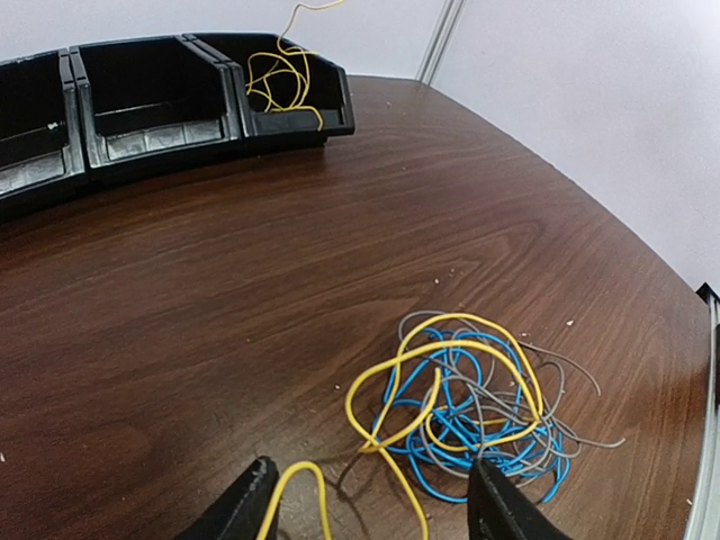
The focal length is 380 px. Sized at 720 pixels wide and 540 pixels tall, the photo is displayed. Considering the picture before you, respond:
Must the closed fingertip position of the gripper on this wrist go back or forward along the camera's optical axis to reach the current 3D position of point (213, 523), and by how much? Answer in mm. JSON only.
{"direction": "back", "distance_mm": 34}

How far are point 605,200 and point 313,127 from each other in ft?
1.745

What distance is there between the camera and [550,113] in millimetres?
593

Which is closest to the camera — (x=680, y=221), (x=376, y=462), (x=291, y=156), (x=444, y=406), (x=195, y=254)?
(x=376, y=462)

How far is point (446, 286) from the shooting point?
0.883ft

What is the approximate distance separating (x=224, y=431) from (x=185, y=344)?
51 millimetres

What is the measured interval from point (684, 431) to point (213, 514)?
36.2cm

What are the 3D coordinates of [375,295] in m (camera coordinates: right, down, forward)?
(0.004, 0.009, 0.242)

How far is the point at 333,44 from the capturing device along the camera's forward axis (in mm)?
564

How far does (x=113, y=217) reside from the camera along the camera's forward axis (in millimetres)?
218

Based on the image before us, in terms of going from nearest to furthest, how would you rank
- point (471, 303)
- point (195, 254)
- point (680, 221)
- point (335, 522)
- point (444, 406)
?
point (335, 522), point (444, 406), point (195, 254), point (471, 303), point (680, 221)

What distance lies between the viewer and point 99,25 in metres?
0.307

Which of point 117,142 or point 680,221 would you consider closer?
point 117,142

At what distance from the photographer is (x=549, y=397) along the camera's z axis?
22.4 centimetres

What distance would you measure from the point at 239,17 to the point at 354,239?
414 mm

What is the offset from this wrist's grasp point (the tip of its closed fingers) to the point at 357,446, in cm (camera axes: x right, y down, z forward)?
(-0.7, 2.5, 7.5)

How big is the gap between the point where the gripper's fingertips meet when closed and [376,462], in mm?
79

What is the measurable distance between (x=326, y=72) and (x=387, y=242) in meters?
0.191

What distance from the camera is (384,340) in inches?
8.62

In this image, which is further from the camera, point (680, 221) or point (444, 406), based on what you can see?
point (680, 221)

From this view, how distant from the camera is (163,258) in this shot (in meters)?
0.209

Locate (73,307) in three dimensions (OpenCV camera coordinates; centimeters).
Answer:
(-16.4, 1.5, 16.5)

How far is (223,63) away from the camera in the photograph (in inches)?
10.12

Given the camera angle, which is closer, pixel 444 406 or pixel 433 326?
pixel 444 406

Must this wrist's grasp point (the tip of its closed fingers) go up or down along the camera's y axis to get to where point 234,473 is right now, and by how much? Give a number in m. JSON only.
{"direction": "down", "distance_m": 0.030}

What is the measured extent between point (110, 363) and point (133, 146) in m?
0.151

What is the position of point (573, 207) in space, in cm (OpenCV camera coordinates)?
(29.0, -10.5, 47.9)
